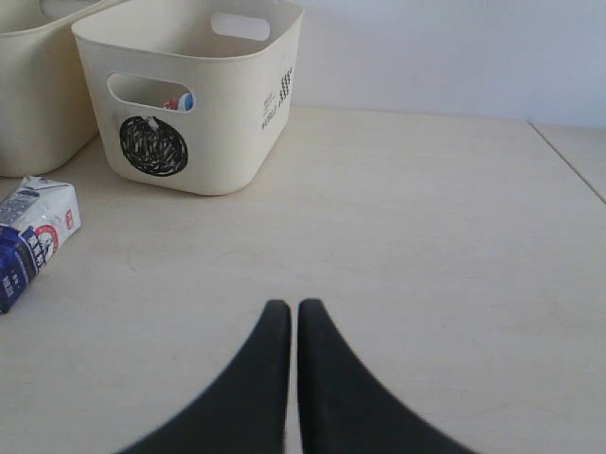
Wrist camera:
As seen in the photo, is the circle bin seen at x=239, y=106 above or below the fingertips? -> Above.
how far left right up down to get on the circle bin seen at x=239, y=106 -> Left: 2.0 in, up: 0.5 in.
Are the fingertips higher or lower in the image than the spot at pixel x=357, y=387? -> Higher.
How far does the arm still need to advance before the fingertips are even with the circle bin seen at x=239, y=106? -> Roughly 12.3 in.
